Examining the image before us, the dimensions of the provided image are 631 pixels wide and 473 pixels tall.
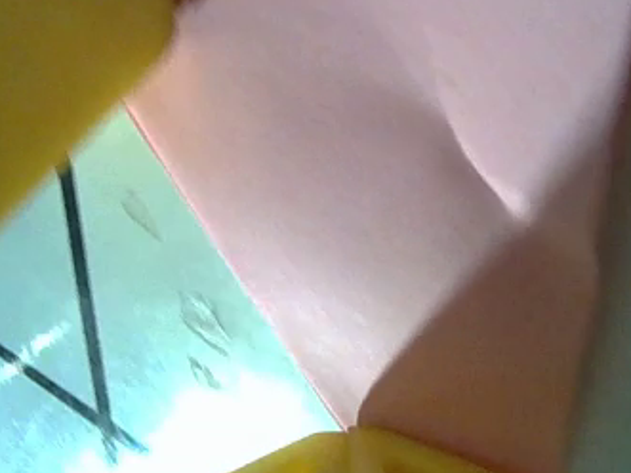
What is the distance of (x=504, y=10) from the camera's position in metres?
0.060

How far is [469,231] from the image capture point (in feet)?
0.234

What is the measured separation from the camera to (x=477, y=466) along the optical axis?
0.084 metres

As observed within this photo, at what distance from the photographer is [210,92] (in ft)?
0.279

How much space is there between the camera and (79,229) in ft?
0.379

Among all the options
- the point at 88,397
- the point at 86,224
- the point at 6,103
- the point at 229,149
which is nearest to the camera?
the point at 6,103

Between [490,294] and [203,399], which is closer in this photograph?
[490,294]

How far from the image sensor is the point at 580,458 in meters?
0.075

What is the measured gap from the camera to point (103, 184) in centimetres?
10.7

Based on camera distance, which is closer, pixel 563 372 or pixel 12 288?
pixel 563 372

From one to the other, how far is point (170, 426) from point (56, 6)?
0.076 meters

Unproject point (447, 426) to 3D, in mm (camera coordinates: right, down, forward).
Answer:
(15, 21, 84)

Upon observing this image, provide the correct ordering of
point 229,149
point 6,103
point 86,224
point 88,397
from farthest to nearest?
point 88,397 > point 86,224 > point 229,149 > point 6,103

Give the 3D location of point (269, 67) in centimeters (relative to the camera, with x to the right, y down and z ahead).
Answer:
(-0.5, -1.8, 7.8)

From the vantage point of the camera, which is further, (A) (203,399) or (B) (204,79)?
(A) (203,399)

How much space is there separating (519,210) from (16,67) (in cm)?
4.6

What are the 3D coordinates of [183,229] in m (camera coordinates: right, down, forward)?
(-0.017, -0.001, 0.099)

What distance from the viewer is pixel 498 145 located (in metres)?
0.065

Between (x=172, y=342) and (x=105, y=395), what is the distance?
2.8 centimetres

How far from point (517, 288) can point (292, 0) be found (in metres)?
0.035

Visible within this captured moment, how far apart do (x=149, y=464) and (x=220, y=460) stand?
21 mm

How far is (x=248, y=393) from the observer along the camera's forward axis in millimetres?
106
